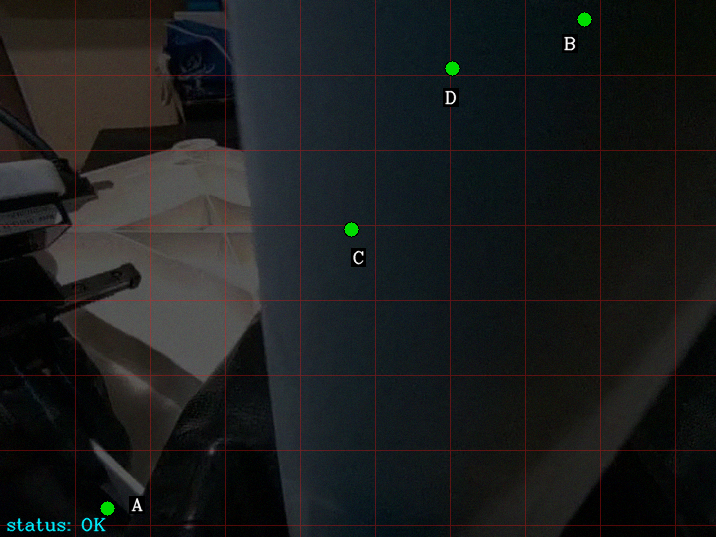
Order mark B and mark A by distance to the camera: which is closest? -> Mark B
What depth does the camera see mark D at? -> 3.8 cm
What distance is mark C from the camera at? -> 4.7 cm
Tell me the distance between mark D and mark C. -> 1.8 cm
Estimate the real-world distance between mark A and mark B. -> 25.8 cm
